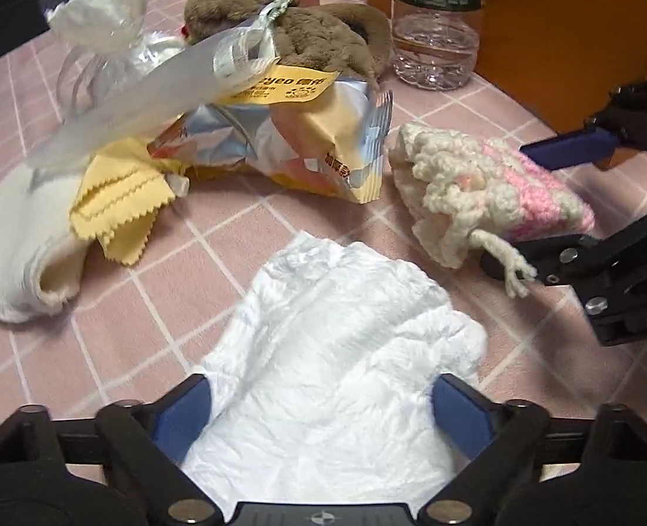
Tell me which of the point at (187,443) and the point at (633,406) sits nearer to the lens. the point at (187,443)
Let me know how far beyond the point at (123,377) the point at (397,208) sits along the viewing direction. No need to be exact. around 0.05 meters
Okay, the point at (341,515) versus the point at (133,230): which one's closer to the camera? the point at (341,515)
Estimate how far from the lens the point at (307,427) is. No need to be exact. around 0.13 meters
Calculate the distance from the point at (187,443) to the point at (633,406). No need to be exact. around 0.18 meters
